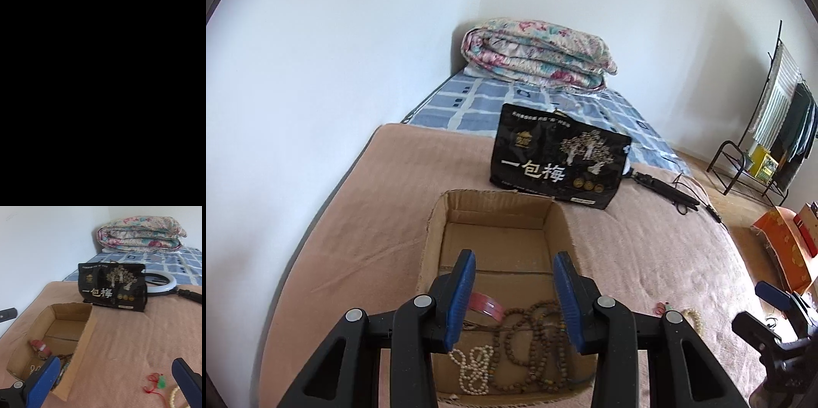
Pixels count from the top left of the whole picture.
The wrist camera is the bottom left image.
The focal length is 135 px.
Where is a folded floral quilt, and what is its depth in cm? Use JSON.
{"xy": [140, 234], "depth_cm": 92.7}
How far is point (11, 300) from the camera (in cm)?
45.8
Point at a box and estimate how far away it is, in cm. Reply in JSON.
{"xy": [68, 323], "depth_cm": 41.2}
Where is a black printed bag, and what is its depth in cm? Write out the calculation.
Pixel: (112, 287)
Edge pixels: (111, 308), (113, 262)
Size in pixels = √((113 − 111)² + (308 − 262)²) = 46 px
Physical size ≈ 14.7 cm
Depth = focal length × physical size / size in pixels = 135 × 14.7 / 46 = 43.1 cm
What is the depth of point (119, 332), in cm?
36.5
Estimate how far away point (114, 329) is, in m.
0.378
